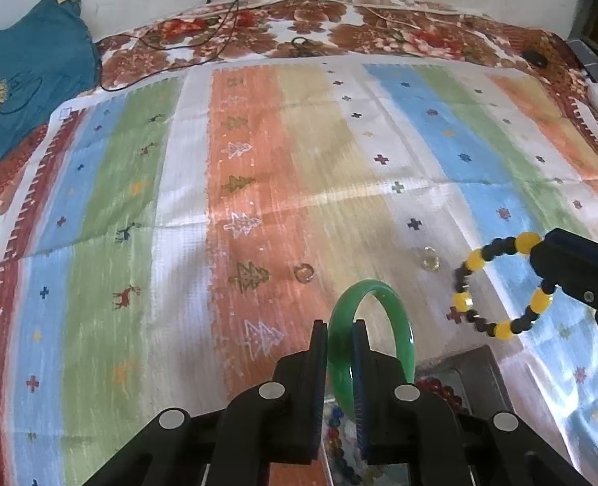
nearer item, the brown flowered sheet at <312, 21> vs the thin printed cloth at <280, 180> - The thin printed cloth
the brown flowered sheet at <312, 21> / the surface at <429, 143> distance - 537mm
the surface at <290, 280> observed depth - 318mm
